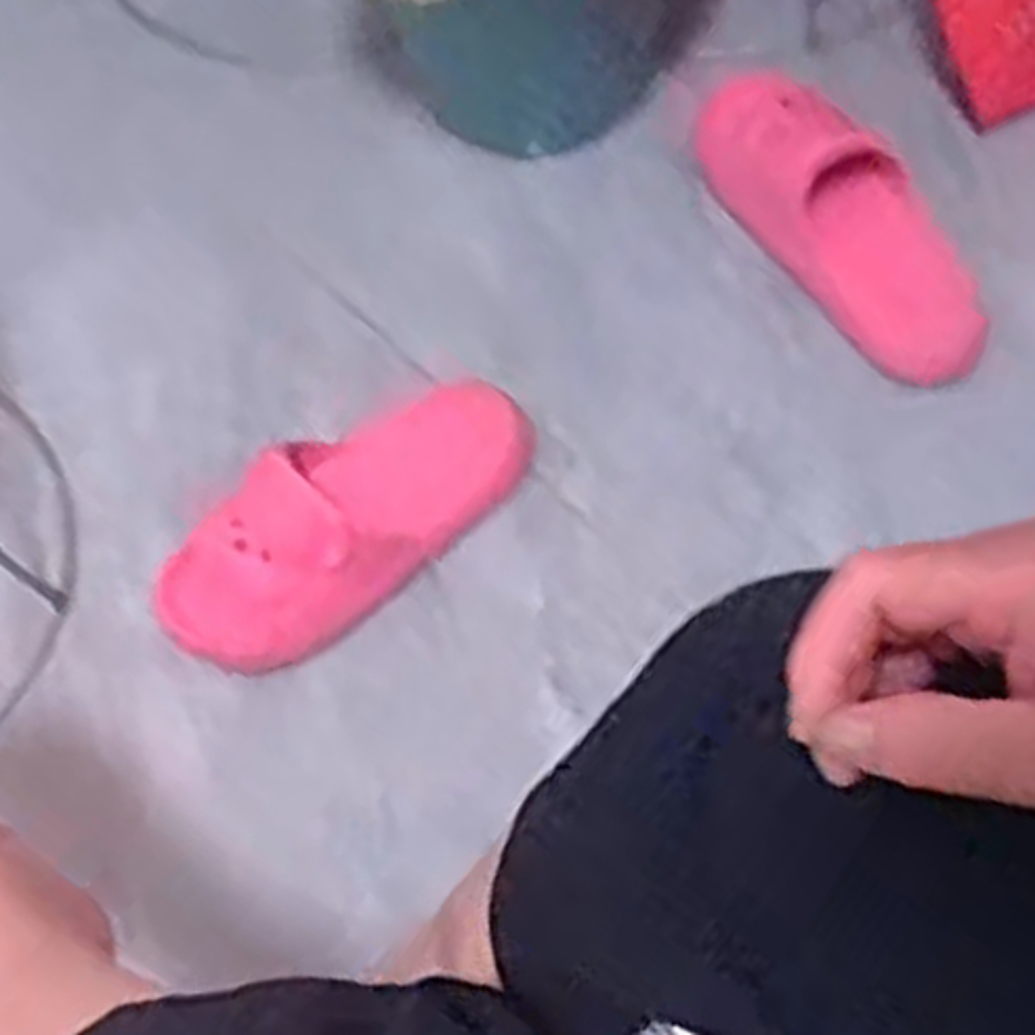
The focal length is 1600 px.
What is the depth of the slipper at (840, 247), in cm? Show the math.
Opposite edges: (719, 83), (978, 359)
Real span parallel to the image plane ≈ 25.6 cm
Span in the image = sqrt((978 - 719)^2 + (359 - 83)^2) = 378 px
Distance from the camera = focal length * real span / span in the image = 1600 * 25.6 / 378 = 108.4 cm
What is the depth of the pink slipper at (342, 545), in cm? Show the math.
Opposite edges: (179, 649), (491, 385)
Real span parallel to the image plane ≈ 27.0 cm
Span in the image = sqrt((491 - 179)^2 + (649 - 385)^2) = 409 px
Distance from the camera = focal length * real span / span in the image = 1600 * 27.0 / 409 = 105.6 cm
